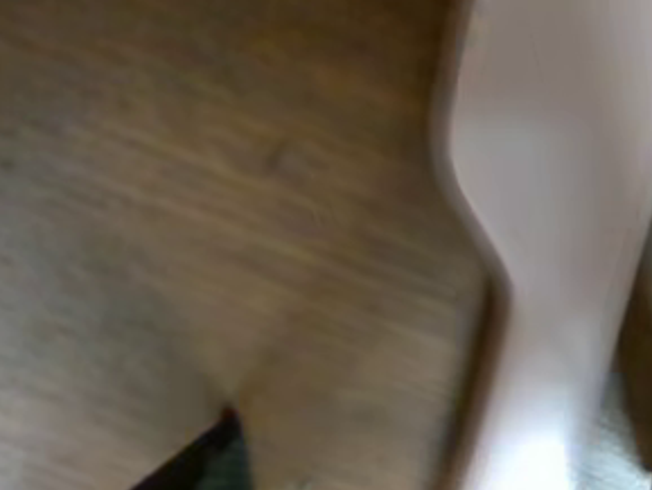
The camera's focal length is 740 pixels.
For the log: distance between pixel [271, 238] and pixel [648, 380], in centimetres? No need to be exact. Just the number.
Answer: 5
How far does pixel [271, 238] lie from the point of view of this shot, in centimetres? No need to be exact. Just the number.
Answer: 9
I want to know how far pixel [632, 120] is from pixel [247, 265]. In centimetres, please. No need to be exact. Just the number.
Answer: 5
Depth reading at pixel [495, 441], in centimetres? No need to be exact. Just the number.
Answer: 10
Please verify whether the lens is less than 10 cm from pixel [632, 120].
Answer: yes
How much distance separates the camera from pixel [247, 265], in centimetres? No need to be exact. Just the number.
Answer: 9
